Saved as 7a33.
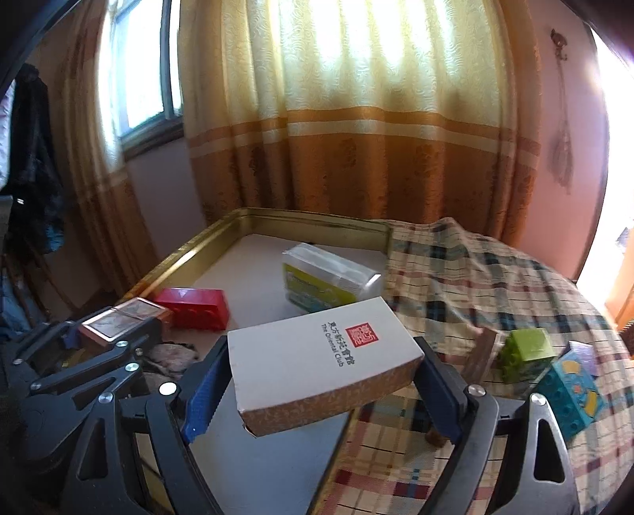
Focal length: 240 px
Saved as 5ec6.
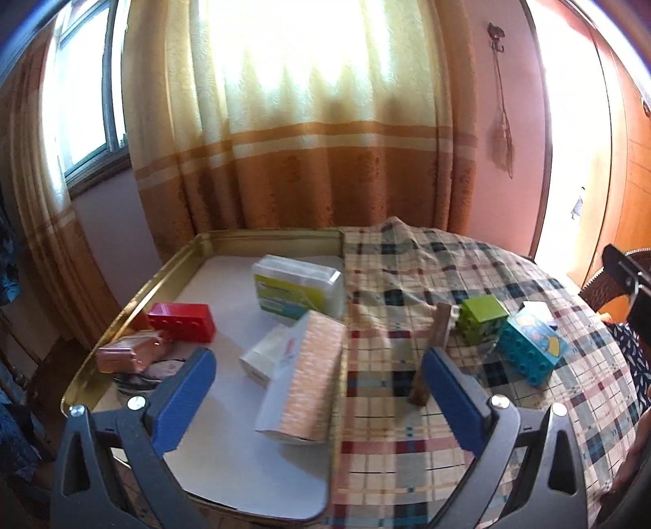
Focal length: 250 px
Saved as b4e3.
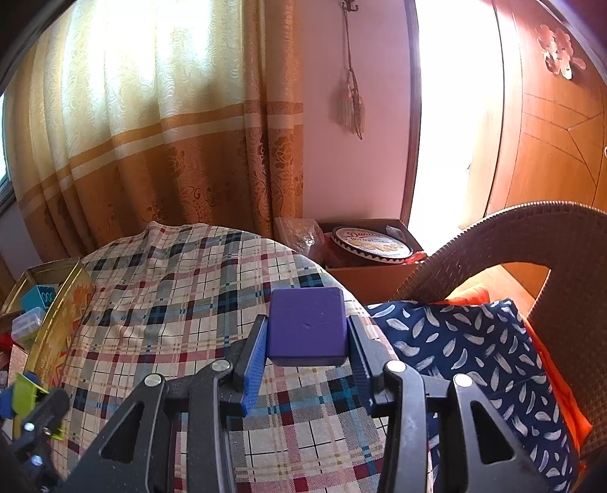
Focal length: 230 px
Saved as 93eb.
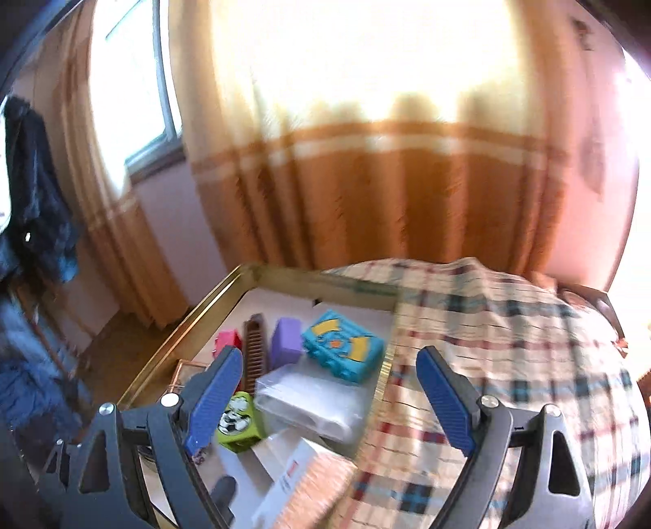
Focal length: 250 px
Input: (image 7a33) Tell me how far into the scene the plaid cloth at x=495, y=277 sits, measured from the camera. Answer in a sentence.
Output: I'd say 23.4 centimetres.
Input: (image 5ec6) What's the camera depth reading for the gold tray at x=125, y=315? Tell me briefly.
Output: 17.8 centimetres.
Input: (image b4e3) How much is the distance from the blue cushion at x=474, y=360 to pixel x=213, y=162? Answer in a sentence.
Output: It comes to 66.9 centimetres.
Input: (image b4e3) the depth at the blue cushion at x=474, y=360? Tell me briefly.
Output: 20.2 centimetres or so.
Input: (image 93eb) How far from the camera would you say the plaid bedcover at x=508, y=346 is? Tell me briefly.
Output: 20.5 centimetres.
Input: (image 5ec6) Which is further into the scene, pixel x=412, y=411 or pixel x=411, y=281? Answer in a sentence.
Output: Pixel x=411, y=281, it's more distant.
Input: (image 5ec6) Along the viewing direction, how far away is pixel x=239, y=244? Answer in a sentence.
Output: It's 32.5 centimetres away.
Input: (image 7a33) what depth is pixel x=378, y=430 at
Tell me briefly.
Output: Approximately 12.9 centimetres.
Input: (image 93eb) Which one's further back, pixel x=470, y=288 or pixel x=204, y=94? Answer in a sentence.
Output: Pixel x=204, y=94 is the more distant one.
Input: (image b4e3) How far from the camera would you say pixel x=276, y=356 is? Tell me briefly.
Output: About 10.1 centimetres from the camera.
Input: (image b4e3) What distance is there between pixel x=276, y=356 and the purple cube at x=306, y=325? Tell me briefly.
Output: Somewhere around 2.1 centimetres.
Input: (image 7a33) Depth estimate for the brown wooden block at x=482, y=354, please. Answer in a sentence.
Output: That's 14.0 centimetres.
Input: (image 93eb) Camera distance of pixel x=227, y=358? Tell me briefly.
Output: Close to 9.5 centimetres.
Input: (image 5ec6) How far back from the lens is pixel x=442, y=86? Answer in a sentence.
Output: It's 40.3 centimetres away.
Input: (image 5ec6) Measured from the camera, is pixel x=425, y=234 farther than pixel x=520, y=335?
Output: yes
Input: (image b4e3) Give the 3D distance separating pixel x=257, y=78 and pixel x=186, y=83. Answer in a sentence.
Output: They're about 18.7 centimetres apart.
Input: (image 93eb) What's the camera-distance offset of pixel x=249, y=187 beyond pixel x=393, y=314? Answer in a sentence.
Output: Pixel x=249, y=187 sits 34.0 centimetres further back.
